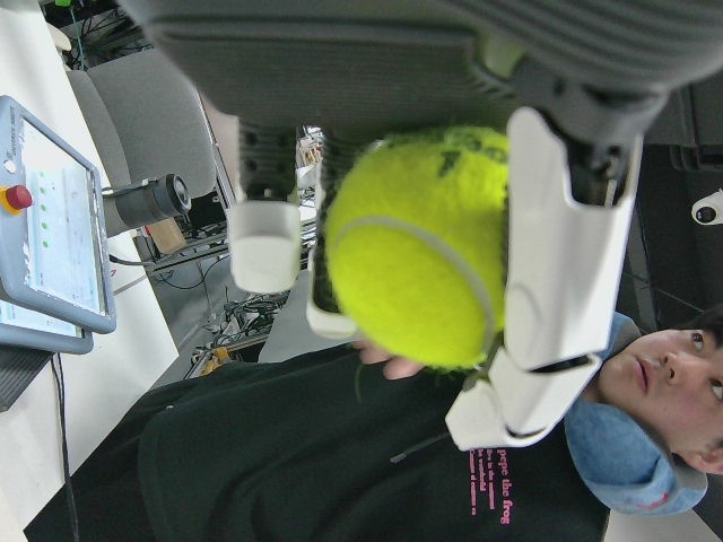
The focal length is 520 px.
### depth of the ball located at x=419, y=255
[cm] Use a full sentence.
The distance between the lens and the ball located at x=419, y=255 is 9.8 centimetres.

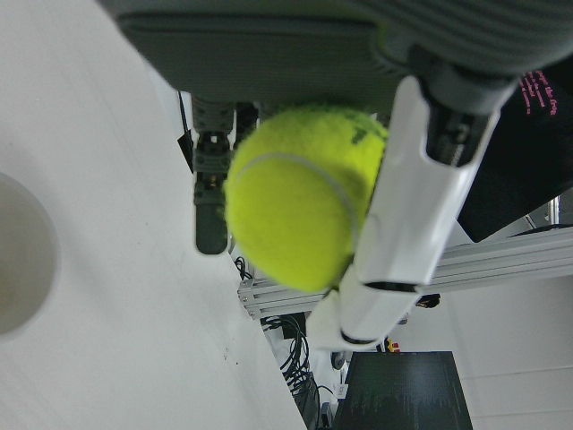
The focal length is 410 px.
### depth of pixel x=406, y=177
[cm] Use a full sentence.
The distance between the lens and pixel x=406, y=177 is 7.9 centimetres.

